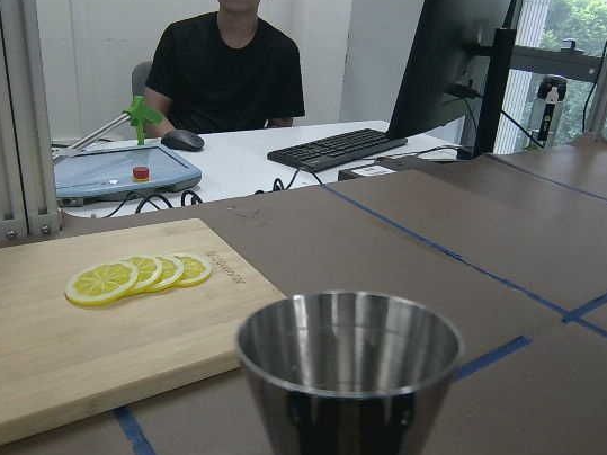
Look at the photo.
Measured from the camera, the point at [137, 378] is 13.5 in away.
Measured from the camera, the point at [604, 415] is 14.8 in away.
Measured from the camera, the point at [185, 269] is 18.7 in away.
Measured from the camera, the point at [217, 38] is 64.8 in away.
